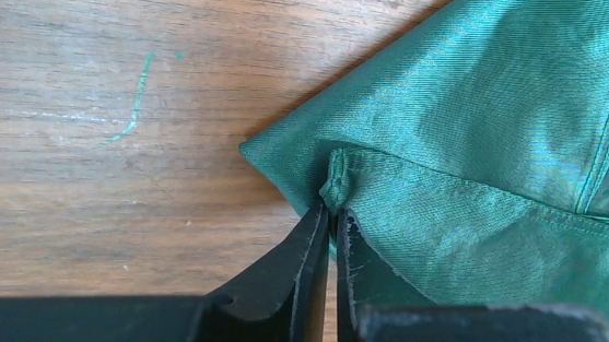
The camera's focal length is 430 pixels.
Q1. How far the fingers are from the green cloth at x=511, y=151?
A1. 81 millimetres

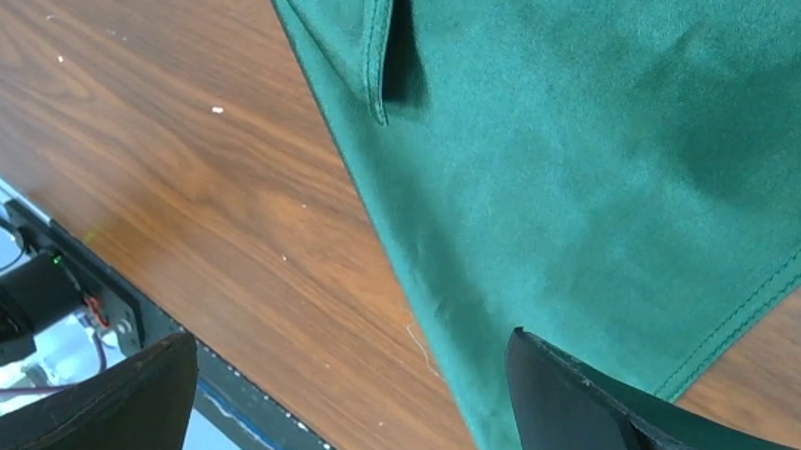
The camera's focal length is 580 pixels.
Q2. How far the fingers are from the green cloth at x=565, y=96?
A2. 105 millimetres

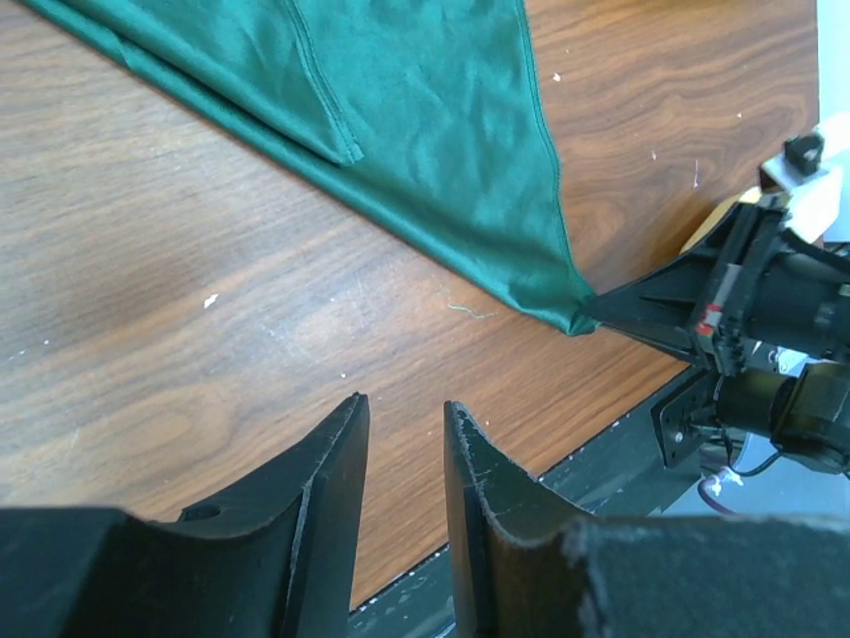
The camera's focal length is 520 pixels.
Q3. How far the fingers are from the green cloth at x=403, y=105?
A3. 221 millimetres

